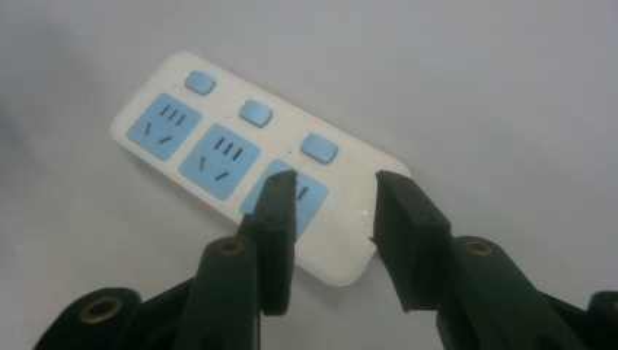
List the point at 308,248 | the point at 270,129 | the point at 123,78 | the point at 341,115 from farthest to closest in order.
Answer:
the point at 123,78
the point at 341,115
the point at 270,129
the point at 308,248

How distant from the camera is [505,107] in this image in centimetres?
19.8

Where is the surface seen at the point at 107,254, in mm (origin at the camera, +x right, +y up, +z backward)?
(-120, -48, -188)

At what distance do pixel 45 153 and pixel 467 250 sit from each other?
0.26 meters

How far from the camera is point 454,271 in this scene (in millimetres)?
67

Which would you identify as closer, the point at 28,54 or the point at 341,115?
the point at 341,115

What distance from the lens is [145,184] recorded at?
0.660 feet

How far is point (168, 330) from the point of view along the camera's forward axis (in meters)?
0.06

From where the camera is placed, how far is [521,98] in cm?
19.9

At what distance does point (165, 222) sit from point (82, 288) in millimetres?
59

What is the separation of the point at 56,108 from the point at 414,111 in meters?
0.25

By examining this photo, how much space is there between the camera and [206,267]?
6.4cm

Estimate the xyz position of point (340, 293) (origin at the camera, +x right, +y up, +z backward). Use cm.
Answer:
(1.7, -6.4, -17.0)

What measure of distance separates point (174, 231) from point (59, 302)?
2.95 inches

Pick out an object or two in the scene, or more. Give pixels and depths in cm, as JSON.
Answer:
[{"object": "strip", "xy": [219, 153], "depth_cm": 17.1}]

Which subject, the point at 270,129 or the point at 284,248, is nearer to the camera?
the point at 284,248

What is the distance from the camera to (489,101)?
0.20 m

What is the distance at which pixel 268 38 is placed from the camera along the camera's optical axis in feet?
0.76
